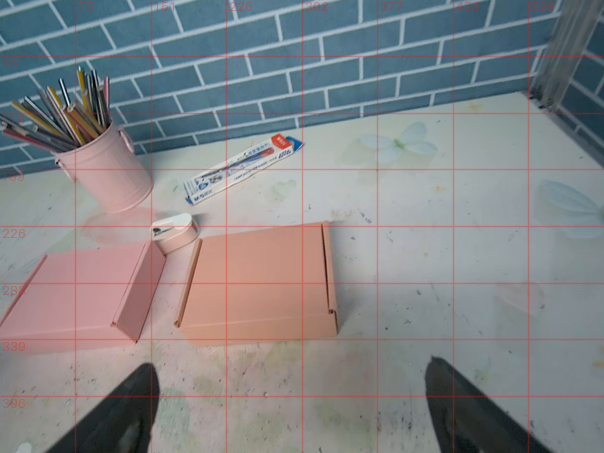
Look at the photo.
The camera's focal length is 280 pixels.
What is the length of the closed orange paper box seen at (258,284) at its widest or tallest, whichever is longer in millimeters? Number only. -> 156
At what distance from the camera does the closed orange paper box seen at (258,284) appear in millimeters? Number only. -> 286
